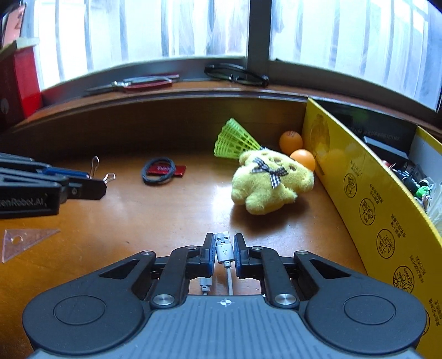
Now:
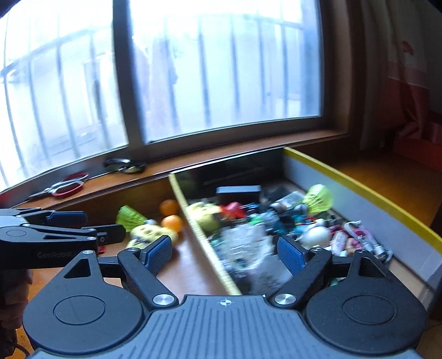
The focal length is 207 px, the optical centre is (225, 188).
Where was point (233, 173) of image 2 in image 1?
[369, 130]
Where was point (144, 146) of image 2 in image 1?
[267, 62]
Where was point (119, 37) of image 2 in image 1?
out of view
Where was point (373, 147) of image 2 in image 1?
out of view
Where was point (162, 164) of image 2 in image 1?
[287, 88]
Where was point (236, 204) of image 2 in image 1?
[388, 165]
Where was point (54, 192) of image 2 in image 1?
[125, 86]
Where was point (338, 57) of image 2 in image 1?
out of view
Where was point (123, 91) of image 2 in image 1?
out of view
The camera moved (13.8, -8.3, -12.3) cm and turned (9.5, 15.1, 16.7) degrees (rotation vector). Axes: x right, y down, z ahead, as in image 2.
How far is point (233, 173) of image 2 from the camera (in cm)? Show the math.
In image 1: (369, 130)
Lens distortion: too large to triangulate
Depth by eye ≈ 53.7 cm
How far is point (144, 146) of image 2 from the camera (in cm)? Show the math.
In image 1: (267, 62)
Lens distortion: too large to triangulate
Depth by eye ≈ 52.0 cm
